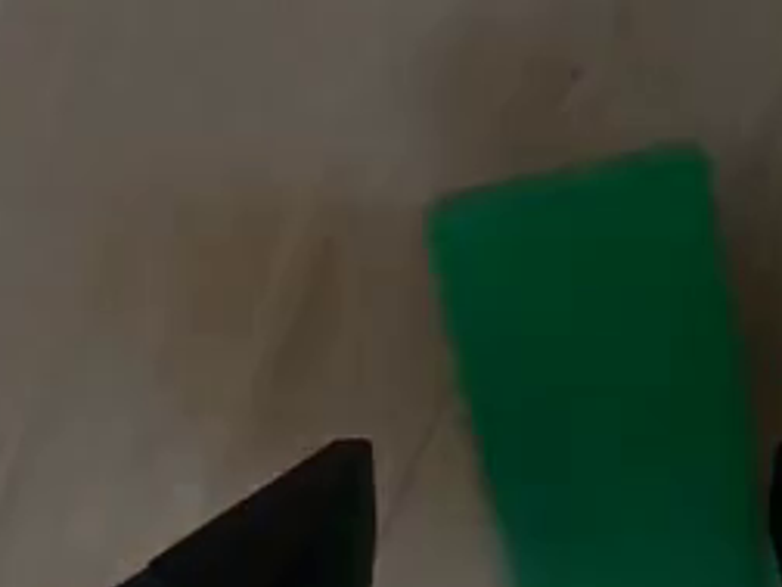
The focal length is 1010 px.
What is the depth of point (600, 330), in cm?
11.1
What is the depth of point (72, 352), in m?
0.125
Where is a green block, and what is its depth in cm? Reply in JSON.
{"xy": [600, 430], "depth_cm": 11.3}
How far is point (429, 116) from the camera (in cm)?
11.6
